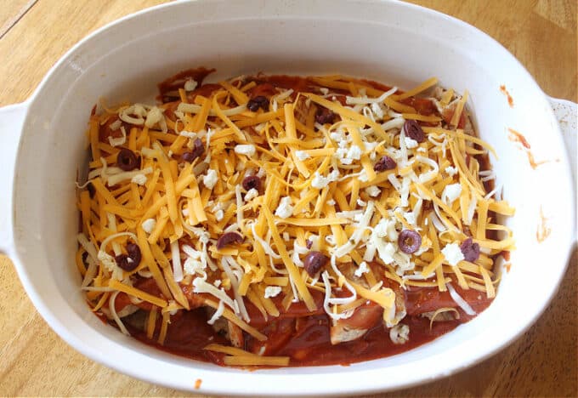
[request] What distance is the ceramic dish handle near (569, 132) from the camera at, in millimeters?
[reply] 435 millimeters.
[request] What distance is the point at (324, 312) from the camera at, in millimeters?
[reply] 446 millimeters.
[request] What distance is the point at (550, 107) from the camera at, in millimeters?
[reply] 433 millimeters.
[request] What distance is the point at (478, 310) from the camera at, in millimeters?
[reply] 447 millimeters.
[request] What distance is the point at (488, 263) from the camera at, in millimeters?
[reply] 454 millimeters.
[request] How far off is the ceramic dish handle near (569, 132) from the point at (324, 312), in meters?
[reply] 0.168 meters.
